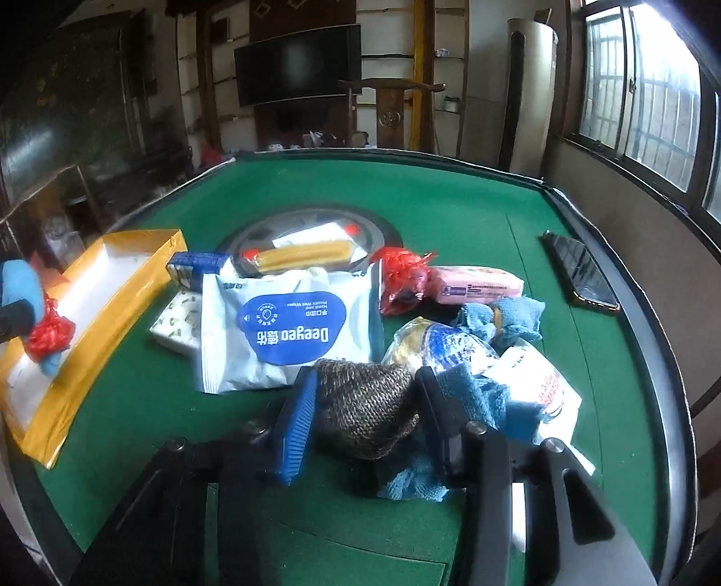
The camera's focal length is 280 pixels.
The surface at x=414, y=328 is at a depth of 18 centimetres.
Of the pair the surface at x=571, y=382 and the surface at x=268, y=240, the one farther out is the surface at x=268, y=240.
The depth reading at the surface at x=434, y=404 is 9 centimetres.
